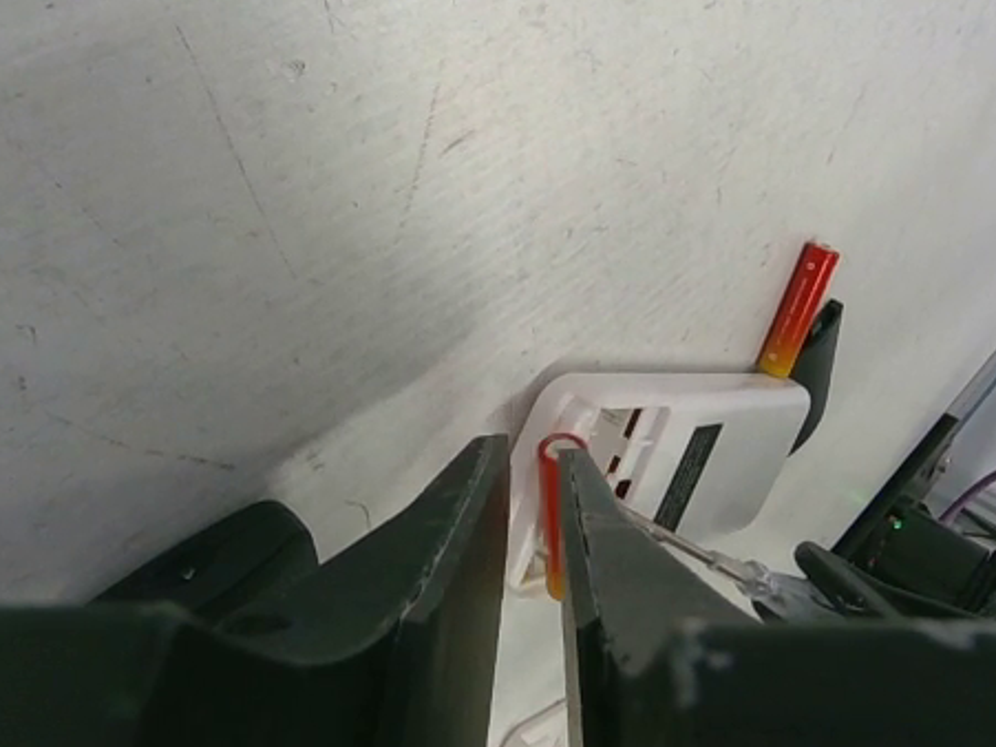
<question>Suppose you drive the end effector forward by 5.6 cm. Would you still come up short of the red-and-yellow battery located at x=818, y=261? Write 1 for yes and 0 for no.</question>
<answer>1</answer>
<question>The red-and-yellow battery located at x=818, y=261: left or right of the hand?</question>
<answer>right</answer>
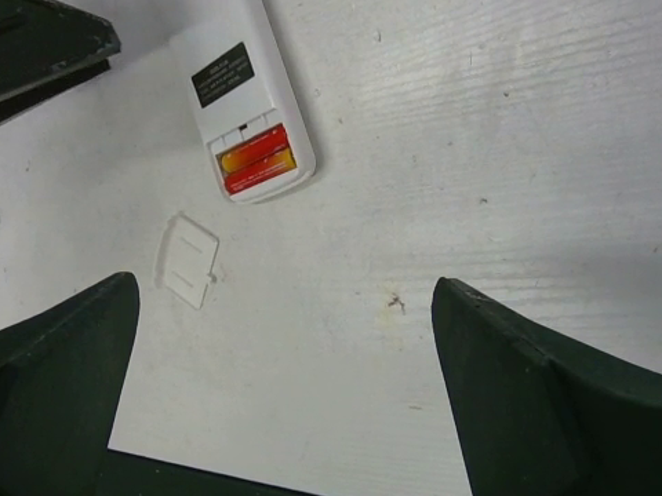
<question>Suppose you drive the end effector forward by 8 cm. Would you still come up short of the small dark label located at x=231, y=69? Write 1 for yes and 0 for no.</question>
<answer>1</answer>
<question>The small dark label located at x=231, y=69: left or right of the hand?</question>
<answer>left</answer>
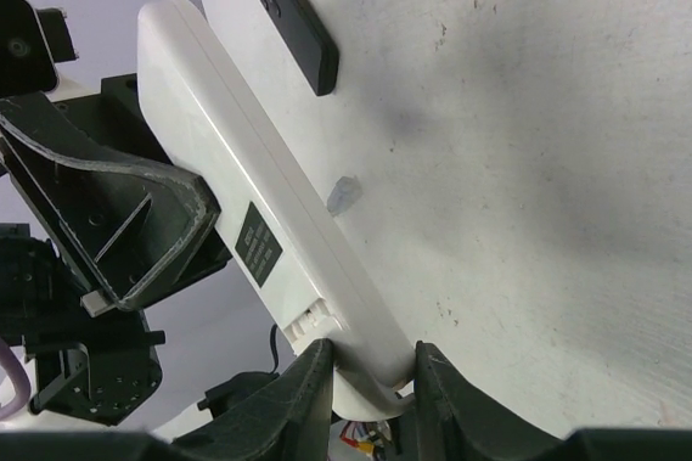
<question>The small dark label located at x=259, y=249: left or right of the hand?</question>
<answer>left</answer>
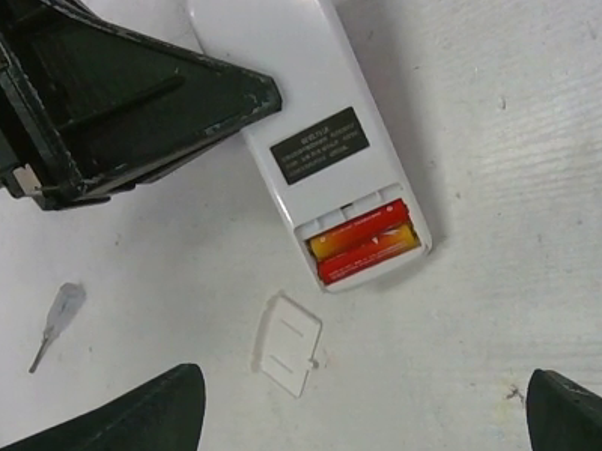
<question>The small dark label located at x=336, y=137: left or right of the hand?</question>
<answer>left</answer>
